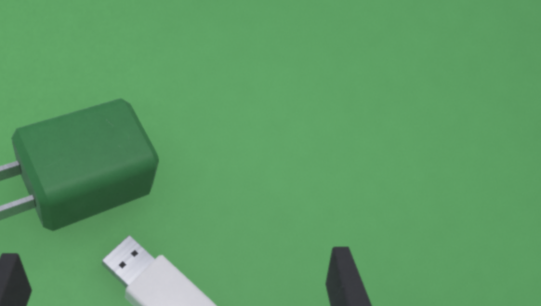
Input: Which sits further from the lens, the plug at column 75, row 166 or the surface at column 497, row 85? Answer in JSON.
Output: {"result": "surface at column 497, row 85"}
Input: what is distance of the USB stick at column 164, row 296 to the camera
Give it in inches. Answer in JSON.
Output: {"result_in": 6.0}
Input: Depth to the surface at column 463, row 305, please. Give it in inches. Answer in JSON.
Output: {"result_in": 7.7}
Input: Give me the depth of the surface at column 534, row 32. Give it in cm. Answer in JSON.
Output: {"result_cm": 30.0}
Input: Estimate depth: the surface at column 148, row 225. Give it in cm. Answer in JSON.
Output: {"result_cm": 17.3}
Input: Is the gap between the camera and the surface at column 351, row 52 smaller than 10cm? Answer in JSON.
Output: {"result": false}
